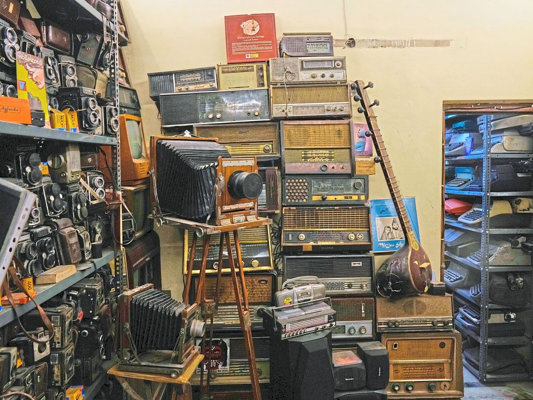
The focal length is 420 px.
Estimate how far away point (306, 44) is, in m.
2.420
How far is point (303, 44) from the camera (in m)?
2.420
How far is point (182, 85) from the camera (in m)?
2.442
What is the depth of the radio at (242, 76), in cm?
238.8
